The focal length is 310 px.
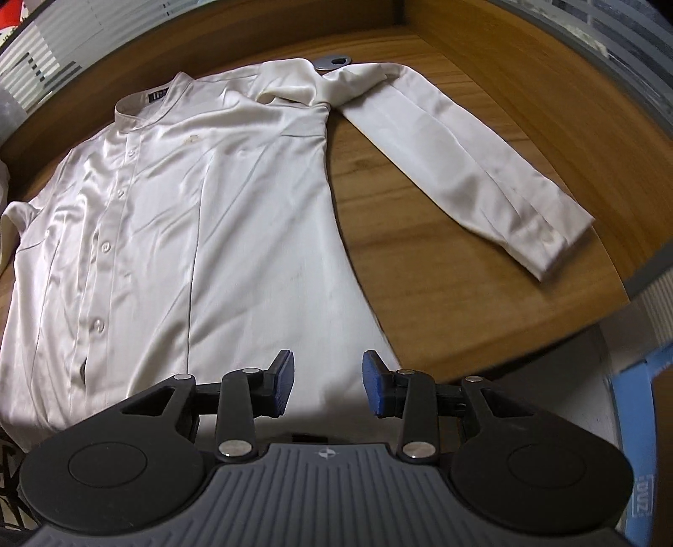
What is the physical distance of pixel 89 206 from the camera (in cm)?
34.4

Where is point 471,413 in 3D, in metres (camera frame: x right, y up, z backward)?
(0.037, -0.033, -0.070)

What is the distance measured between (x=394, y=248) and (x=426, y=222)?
3.6 cm

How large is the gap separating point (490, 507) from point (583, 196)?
0.31 metres

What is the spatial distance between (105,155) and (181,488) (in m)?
0.57

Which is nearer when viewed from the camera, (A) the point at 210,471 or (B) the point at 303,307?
(A) the point at 210,471

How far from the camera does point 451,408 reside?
0.08 m

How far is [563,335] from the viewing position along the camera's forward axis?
17.9 cm

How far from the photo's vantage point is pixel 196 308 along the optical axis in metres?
0.24

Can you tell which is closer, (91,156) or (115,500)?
(115,500)

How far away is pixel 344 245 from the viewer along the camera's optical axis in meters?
0.24

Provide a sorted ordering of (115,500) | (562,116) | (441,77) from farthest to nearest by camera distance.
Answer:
(441,77)
(562,116)
(115,500)

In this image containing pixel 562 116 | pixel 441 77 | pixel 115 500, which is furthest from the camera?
pixel 441 77

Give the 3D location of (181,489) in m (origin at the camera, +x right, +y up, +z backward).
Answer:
(-0.026, -0.036, -0.042)

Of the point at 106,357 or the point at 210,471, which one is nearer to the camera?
the point at 210,471

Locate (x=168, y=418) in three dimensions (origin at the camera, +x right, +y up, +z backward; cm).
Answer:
(-3.8, -3.2, -6.3)

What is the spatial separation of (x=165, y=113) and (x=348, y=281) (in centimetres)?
43.6

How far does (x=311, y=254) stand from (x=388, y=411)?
0.17 meters

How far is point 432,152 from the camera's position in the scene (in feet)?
0.85

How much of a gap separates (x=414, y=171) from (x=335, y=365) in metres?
0.18

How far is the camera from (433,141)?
26.5 centimetres

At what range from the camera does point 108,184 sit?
359mm

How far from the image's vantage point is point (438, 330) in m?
0.20
